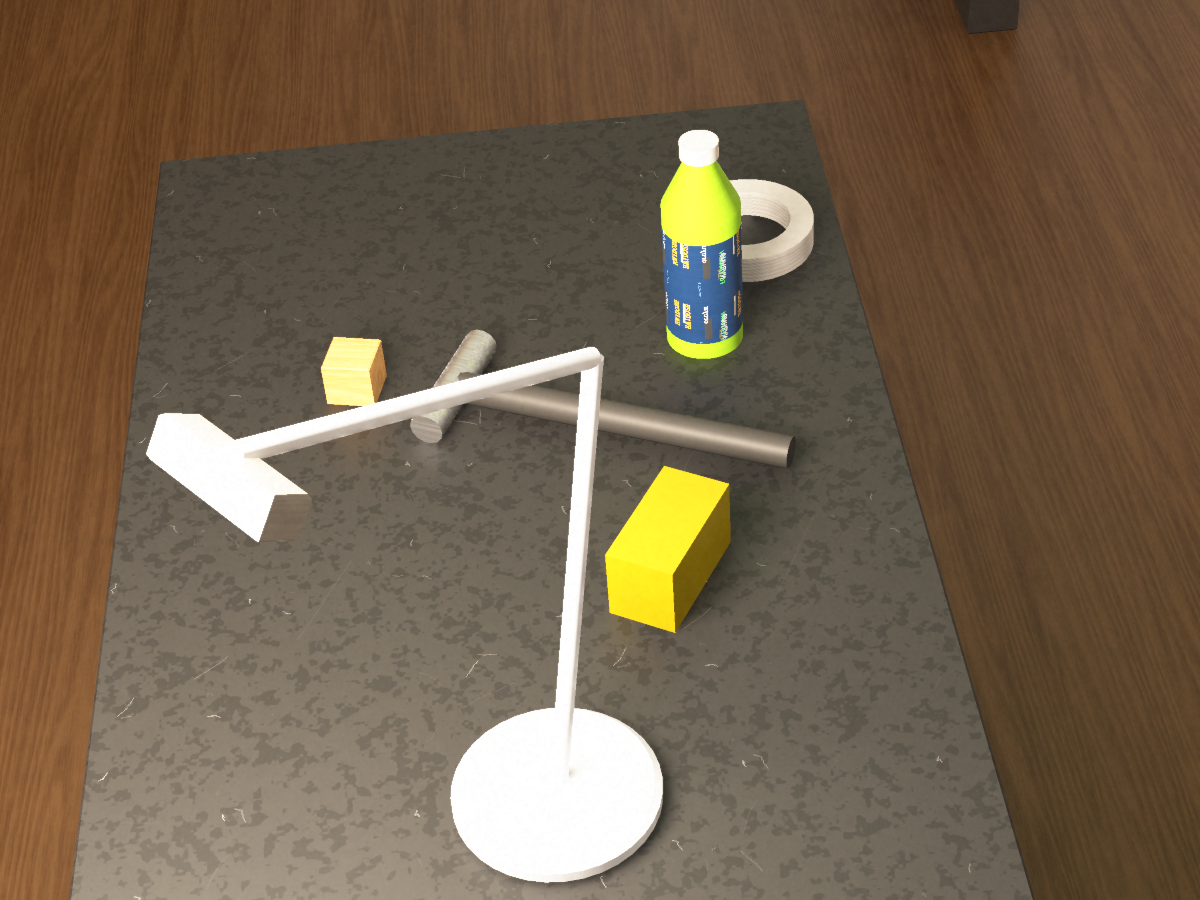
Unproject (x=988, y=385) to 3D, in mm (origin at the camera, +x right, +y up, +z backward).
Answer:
(470, 78, -2588)

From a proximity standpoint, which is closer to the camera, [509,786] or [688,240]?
[509,786]

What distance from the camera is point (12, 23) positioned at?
3.379 m

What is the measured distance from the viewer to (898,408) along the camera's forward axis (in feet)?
8.418

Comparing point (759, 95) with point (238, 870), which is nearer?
point (238, 870)

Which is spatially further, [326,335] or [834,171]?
[834,171]

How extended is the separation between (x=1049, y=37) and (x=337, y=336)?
1.744 meters

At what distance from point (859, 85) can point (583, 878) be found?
1.982 m

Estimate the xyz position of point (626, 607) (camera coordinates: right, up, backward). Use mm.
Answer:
(18, -110, -1491)

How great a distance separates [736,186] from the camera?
1840mm

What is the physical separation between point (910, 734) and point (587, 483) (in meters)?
0.321

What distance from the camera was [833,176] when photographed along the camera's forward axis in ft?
9.627

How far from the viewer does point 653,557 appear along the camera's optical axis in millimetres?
1461

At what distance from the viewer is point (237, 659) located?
1491 millimetres

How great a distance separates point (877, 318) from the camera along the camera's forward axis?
2697 millimetres

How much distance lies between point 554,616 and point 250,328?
0.430 meters

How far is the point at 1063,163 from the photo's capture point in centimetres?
292.5
